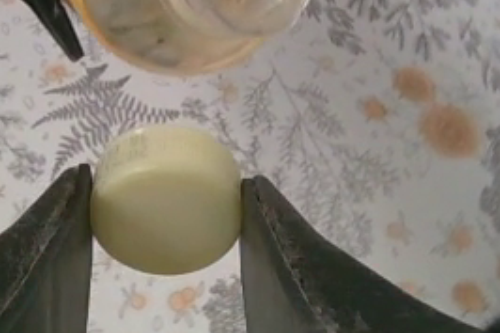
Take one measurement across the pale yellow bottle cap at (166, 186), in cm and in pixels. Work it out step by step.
Real span ≈ 3.1 cm
Edges: (166, 123), (166, 275)
Span in the image = 275 - 123 = 152 px
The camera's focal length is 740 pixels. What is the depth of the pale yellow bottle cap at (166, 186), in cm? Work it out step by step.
Depth = focal length × real span / span in the image = 740 × 3.1 / 152 = 15.1 cm
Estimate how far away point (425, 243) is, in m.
0.468
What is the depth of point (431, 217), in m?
0.477
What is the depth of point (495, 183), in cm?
49.2
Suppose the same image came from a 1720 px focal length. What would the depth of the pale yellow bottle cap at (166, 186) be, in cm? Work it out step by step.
Depth = focal length × real span / span in the image = 1720 × 3.1 / 152 = 35.1 cm
